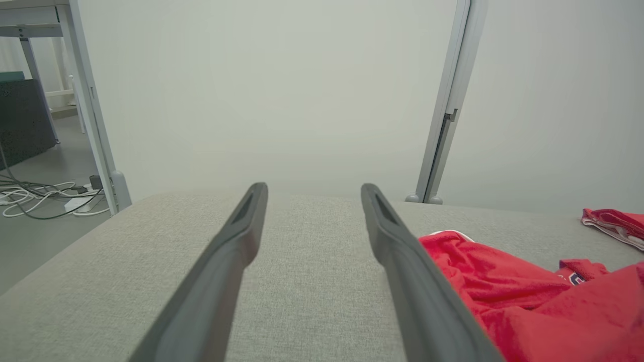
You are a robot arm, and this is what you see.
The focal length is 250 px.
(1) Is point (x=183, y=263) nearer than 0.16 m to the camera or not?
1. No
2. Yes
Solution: 1. No
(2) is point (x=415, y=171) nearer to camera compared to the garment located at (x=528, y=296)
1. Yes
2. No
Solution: 2. No
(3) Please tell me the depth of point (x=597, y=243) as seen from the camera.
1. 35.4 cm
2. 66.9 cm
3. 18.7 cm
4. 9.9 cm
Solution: 1. 35.4 cm
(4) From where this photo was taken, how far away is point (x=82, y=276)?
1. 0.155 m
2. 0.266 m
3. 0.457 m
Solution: 2. 0.266 m
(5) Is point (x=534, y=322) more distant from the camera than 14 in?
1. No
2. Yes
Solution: 1. No
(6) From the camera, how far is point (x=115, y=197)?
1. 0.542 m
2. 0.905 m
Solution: 2. 0.905 m
